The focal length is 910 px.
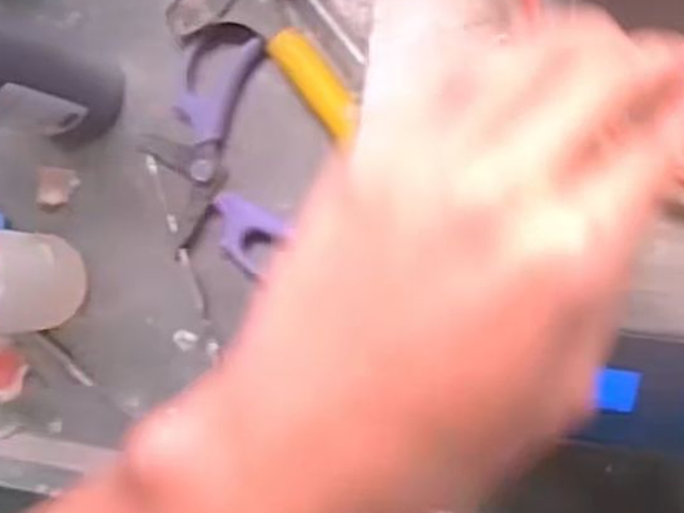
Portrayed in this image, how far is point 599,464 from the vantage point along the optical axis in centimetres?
55.2

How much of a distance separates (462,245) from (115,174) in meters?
0.49

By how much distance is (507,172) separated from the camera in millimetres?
191

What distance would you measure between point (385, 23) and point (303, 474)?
7.47 inches

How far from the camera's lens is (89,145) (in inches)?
25.27

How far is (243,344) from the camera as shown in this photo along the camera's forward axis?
21.5 cm

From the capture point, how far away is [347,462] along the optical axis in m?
0.19

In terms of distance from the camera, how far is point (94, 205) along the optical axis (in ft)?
2.13

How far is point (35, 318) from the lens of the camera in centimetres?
59.7

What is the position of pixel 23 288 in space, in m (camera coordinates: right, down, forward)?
(-0.178, 0.018, 0.567)

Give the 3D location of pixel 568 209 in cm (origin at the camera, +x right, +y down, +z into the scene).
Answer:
(4.8, -1.0, 18.8)

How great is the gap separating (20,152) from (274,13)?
0.664 ft

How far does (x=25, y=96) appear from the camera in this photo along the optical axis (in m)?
0.56

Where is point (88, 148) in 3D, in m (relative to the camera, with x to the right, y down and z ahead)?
(-0.163, -0.072, 0.643)

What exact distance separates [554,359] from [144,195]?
0.48 meters

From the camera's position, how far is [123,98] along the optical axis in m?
0.64
